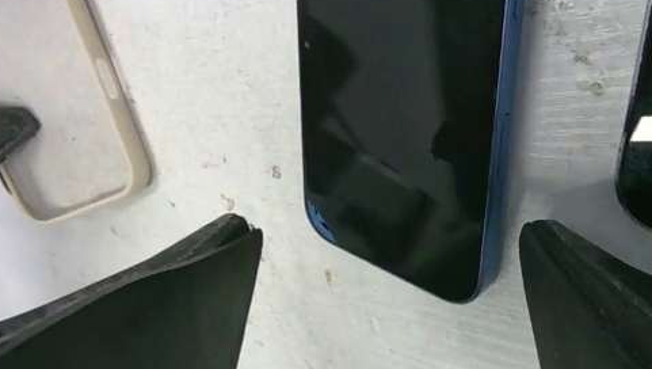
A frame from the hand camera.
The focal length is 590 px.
Operator: Along the viewing direction, how far away is the blue phone at [411, 60]? Measure in millimetres.
Robot: 151 mm
Operator: Pixel [599, 197] is how far from the camera? Measure in millimetres.
Robot: 135 mm
Operator: I need to know: is pixel [601, 35] over 90 mm from the camera?
Robot: Yes
Operator: Does pixel [359, 365] sit beyond the 370 mm mark from the camera?
Robot: No
Operator: I want to know how far pixel [518, 208] is from the camera. Measure in millimetres.
Robot: 152 mm
Operator: Next: pixel [363, 139] or pixel [628, 194], which is closer to the camera?
Robot: Pixel [628, 194]
Operator: Could you tell me how far apart pixel [628, 194] and the blue phone at [411, 60] really are? Measure in millimetres.
Robot: 63 mm
